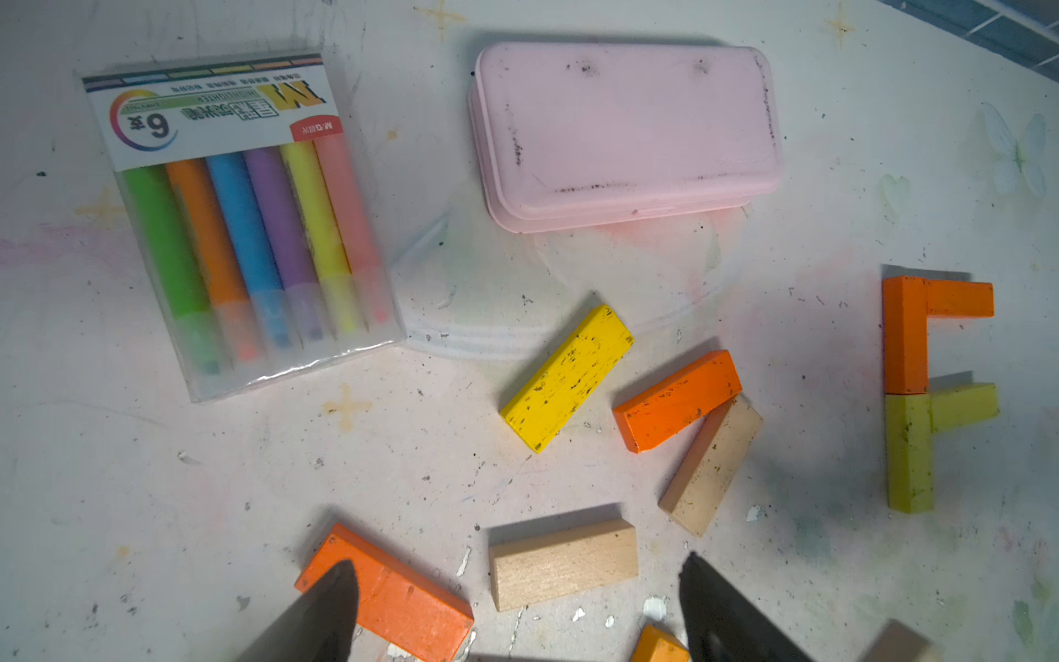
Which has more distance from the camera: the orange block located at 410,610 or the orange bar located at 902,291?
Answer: orange bar
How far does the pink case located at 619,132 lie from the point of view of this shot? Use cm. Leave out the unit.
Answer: 21.0
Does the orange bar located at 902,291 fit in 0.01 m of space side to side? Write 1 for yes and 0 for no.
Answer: 0
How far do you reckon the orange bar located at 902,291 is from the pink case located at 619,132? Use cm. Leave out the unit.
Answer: 27.3
